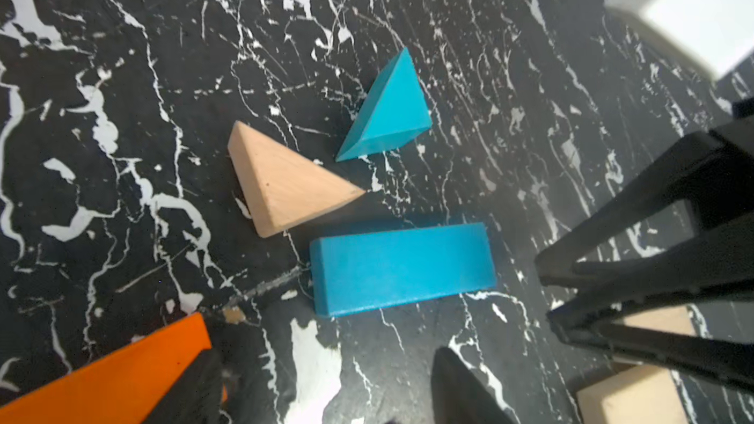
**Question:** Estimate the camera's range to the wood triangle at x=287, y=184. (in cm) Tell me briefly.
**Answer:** 13.5cm, roughly.

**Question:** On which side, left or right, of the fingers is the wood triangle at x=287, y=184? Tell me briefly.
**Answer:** From what I can see, left.

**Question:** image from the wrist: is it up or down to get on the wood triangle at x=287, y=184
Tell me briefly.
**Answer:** It's up.

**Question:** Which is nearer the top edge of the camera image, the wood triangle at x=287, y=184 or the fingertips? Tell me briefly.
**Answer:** The wood triangle at x=287, y=184 is nearer the top of the camera image than the fingertips.

